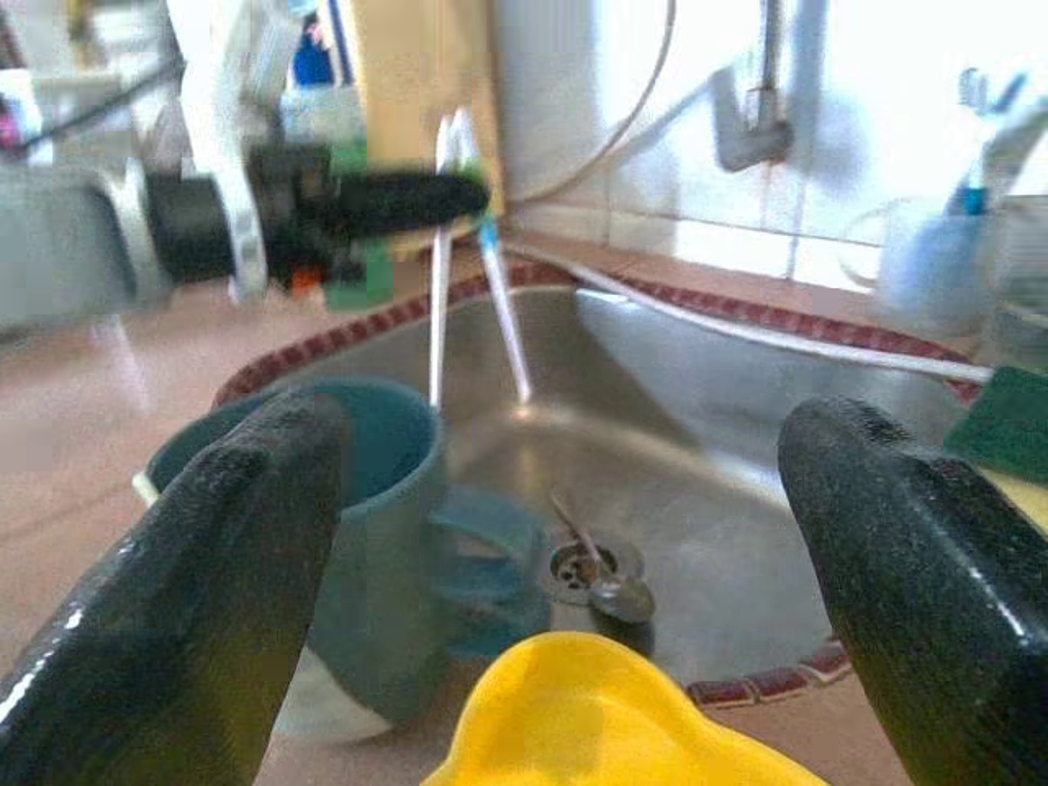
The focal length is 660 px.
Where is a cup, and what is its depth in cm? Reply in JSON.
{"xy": [428, 585], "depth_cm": 18.6}
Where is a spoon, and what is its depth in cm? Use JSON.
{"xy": [619, 596], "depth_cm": 44.8}
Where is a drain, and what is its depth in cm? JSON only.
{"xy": [569, 573], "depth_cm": 48.4}
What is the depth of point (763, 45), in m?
0.456
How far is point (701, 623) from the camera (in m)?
0.435
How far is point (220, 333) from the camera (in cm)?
53.1
